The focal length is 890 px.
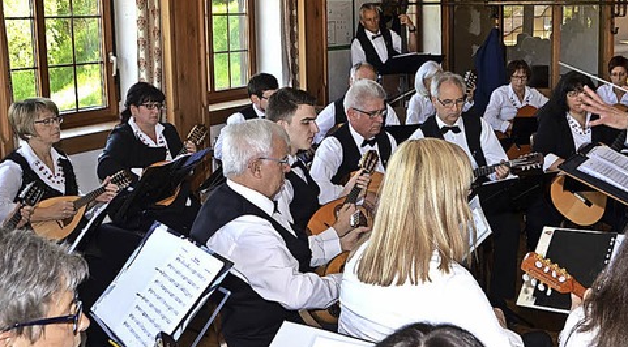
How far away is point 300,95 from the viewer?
469 cm

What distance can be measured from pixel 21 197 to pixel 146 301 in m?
2.11

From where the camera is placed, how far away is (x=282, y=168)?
3256 millimetres

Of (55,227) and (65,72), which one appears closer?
(55,227)

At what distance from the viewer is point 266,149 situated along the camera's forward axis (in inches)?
126

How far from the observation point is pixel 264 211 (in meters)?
3.10

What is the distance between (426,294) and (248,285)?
2.56ft

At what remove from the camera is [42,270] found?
1.84 metres

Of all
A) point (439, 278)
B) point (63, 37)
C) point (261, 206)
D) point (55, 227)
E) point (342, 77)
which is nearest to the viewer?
point (439, 278)

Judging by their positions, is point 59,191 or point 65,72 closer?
point 59,191

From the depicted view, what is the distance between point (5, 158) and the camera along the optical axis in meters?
4.73

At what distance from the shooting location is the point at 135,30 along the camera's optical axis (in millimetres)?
6318

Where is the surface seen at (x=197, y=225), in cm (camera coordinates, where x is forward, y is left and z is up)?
(314, 40, -18)

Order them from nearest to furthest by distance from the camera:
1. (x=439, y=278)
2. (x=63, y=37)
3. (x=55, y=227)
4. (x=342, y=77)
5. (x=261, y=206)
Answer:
(x=439, y=278)
(x=261, y=206)
(x=55, y=227)
(x=63, y=37)
(x=342, y=77)

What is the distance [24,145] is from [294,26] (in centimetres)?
351

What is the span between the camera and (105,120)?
6.28 metres

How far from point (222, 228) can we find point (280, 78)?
4862 millimetres

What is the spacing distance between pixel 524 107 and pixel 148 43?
3.20 m

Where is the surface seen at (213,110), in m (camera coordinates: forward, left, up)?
(7.05, 0.79, 0.50)

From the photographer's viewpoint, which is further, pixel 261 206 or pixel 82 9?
pixel 82 9

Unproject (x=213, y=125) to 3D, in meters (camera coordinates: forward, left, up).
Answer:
(7.02, 0.78, 0.37)

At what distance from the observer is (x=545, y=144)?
17.9 feet

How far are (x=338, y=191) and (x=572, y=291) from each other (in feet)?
7.52
